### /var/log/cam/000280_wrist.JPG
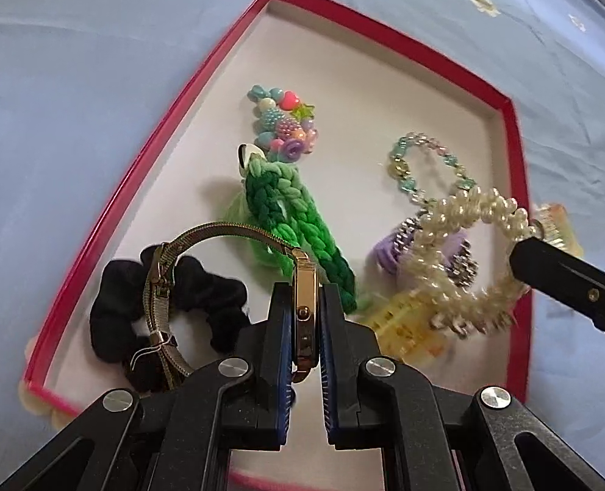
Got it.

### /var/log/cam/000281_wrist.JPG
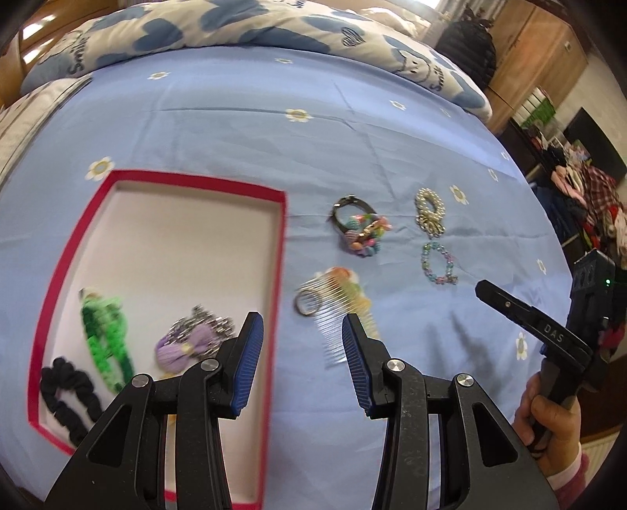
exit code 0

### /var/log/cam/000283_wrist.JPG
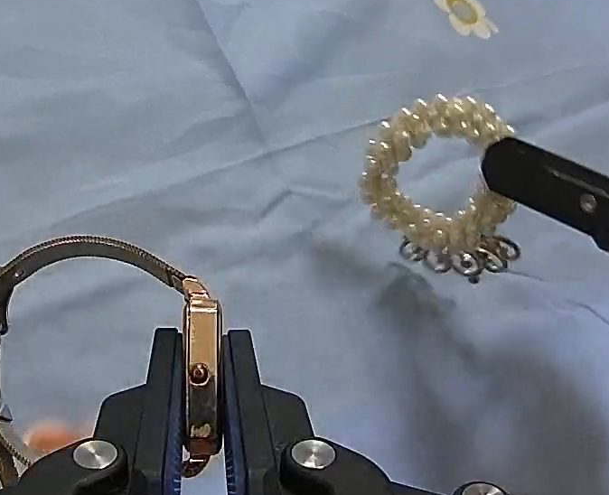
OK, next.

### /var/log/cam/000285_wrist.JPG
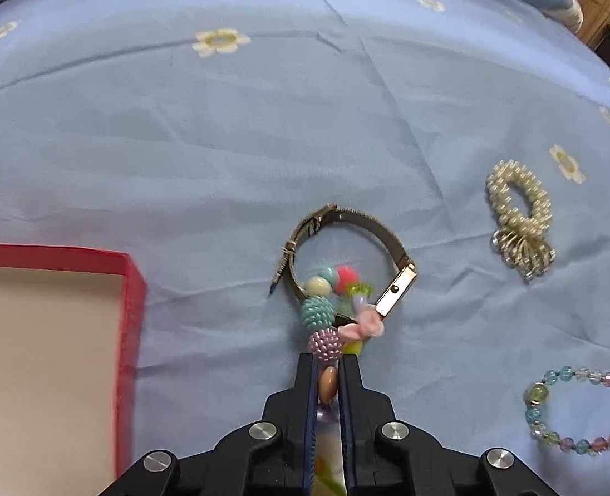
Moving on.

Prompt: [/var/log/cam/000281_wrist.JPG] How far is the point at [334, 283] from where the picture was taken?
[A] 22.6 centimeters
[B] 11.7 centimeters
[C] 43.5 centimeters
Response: [A] 22.6 centimeters

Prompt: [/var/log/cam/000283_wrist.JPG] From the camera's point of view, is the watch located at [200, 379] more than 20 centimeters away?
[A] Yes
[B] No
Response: [B] No

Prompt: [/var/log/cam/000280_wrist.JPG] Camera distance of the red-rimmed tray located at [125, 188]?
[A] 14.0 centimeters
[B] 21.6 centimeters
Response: [A] 14.0 centimeters

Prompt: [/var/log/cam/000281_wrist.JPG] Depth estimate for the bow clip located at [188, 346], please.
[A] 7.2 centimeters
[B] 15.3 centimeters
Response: [B] 15.3 centimeters

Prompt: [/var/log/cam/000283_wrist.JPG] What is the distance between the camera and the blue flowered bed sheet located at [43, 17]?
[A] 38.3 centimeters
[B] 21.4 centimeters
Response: [B] 21.4 centimeters

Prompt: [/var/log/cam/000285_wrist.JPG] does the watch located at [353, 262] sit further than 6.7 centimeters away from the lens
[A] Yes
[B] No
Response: [A] Yes

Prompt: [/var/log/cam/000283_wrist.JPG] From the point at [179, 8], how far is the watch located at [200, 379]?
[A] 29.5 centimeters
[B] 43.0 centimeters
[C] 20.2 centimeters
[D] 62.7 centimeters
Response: [C] 20.2 centimeters

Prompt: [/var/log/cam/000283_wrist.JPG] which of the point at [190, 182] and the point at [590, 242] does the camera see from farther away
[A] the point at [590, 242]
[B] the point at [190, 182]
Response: [A] the point at [590, 242]

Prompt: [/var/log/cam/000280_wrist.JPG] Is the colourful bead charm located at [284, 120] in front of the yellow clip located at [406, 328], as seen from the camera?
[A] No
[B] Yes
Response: [A] No

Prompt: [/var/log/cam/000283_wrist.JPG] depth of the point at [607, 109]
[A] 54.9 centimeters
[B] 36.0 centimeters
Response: [B] 36.0 centimeters

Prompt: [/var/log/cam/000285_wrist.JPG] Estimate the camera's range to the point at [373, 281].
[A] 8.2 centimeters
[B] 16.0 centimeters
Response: [B] 16.0 centimeters

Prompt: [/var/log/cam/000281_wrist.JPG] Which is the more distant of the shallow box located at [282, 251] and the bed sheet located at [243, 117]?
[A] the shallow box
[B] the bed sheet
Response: [B] the bed sheet

